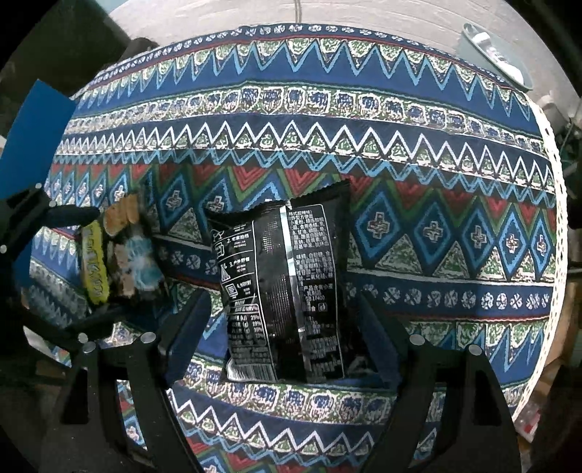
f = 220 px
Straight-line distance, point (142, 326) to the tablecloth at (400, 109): 249 millimeters.
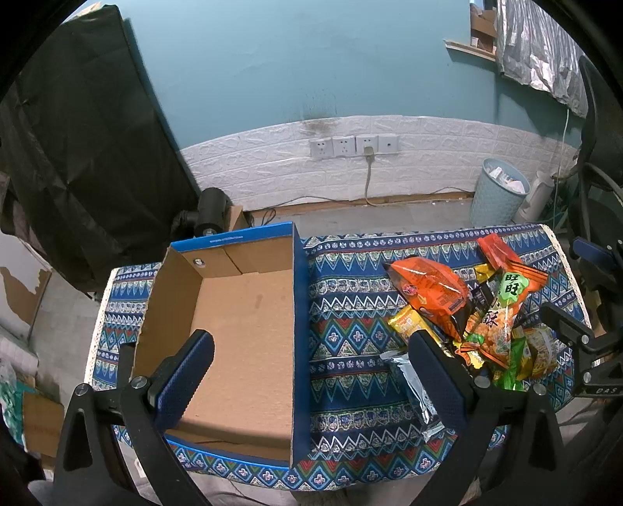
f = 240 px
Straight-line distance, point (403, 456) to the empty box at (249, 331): 300 millimeters.
